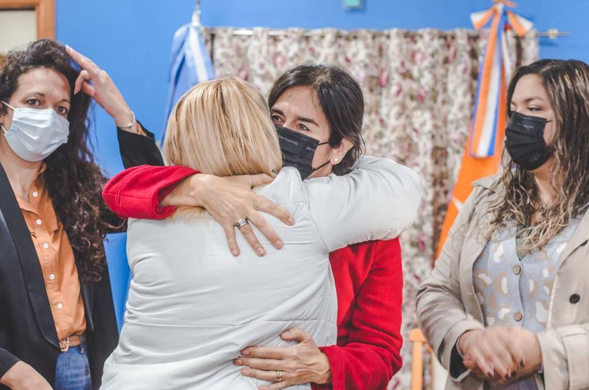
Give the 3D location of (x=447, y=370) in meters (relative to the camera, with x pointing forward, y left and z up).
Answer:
(1.76, -0.40, -0.46)

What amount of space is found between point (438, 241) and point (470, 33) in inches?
46.0

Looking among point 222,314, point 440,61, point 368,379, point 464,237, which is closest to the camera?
point 222,314

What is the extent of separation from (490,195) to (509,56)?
1990 mm

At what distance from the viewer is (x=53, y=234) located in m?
2.02

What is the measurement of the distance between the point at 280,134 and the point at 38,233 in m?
0.85

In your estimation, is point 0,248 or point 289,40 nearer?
point 0,248

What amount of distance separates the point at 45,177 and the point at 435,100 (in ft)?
7.62

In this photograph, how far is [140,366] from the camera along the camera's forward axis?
4.05ft

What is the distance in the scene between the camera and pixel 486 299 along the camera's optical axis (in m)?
1.74

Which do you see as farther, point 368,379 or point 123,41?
point 123,41

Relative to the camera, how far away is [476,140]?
3.55 m

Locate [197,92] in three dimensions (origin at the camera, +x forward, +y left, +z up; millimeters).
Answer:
(1328, 194, 204)

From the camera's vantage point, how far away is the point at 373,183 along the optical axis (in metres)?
1.37

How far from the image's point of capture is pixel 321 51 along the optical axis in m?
3.74

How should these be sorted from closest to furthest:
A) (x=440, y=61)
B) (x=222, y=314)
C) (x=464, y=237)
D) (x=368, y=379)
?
1. (x=222, y=314)
2. (x=368, y=379)
3. (x=464, y=237)
4. (x=440, y=61)

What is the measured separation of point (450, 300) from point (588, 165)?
50cm

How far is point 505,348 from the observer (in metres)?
1.56

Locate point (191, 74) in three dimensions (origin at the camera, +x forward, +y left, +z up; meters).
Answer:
(3.55, 0.55, 0.64)

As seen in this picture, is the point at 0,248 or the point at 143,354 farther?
the point at 0,248

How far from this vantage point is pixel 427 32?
12.1 feet

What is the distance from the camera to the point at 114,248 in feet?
11.6

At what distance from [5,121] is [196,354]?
47.1 inches
